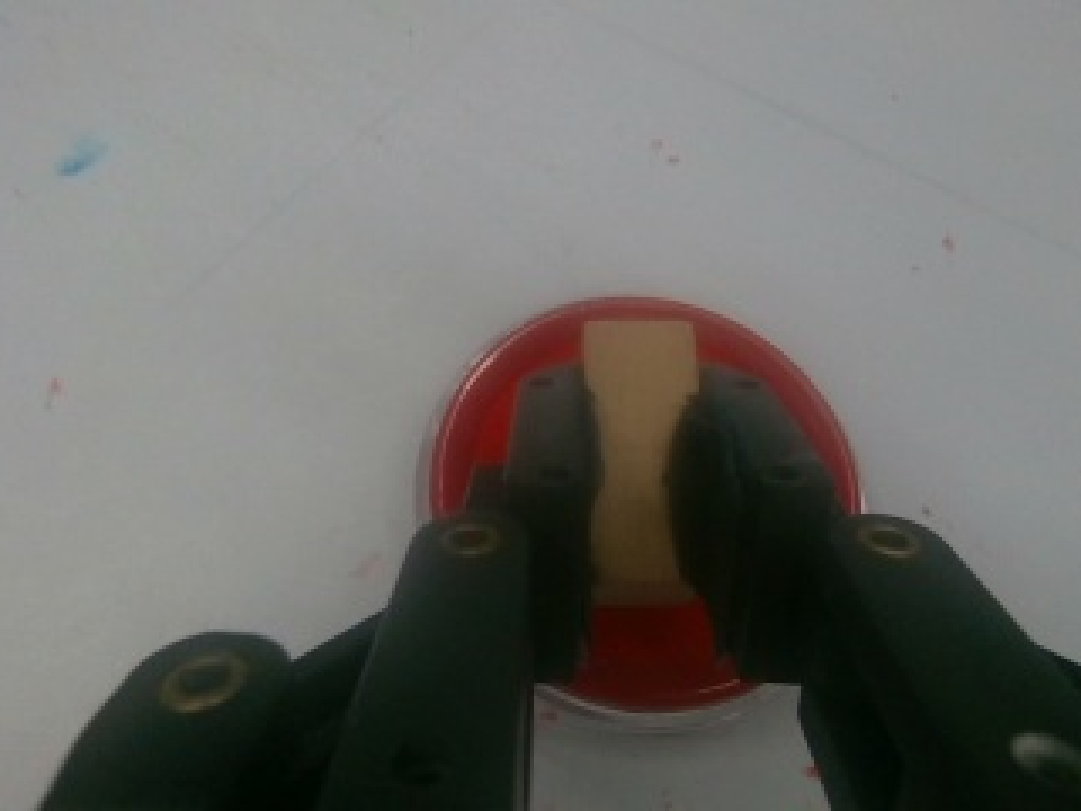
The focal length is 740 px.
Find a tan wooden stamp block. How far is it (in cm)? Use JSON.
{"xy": [640, 457], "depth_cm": 9.4}
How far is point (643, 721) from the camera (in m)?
0.117
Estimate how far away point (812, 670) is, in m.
0.073
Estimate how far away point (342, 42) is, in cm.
19.2
